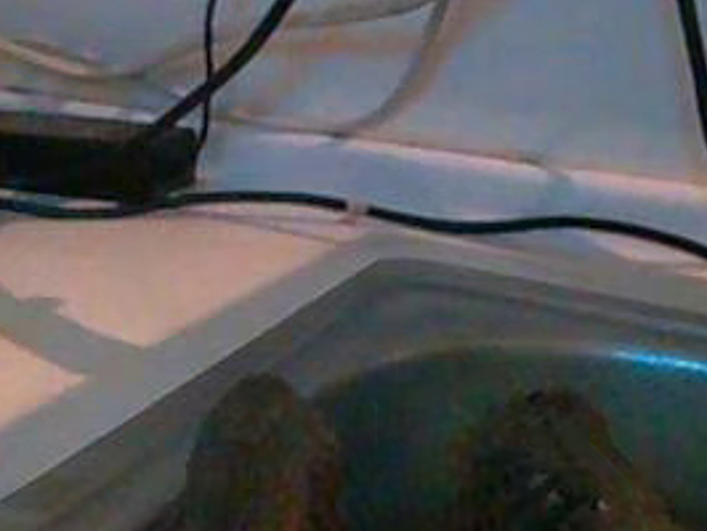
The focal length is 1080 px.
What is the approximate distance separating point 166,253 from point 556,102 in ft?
0.61

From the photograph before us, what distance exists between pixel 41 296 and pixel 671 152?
0.27 m

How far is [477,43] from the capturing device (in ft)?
1.60

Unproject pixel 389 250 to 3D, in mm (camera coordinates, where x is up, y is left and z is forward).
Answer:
(6, -16, 487)

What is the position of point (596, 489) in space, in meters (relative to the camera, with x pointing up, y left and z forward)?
(-0.016, -0.017, 0.076)

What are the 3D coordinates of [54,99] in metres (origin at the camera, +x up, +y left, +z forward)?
(0.091, 0.166, 0.596)

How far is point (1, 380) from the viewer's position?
13.94 inches

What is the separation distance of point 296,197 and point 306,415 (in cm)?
44.1

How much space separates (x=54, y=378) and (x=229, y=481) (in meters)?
0.29

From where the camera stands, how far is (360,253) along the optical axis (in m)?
0.48

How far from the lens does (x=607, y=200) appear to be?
0.48 meters

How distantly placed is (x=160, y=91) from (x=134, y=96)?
0.02 m

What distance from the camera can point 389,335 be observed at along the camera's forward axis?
0.40m

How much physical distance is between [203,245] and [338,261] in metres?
0.06

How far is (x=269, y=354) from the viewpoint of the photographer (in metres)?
0.38

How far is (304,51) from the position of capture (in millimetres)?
523

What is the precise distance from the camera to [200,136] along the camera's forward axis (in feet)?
1.80

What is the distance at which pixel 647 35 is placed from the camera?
45.4 centimetres
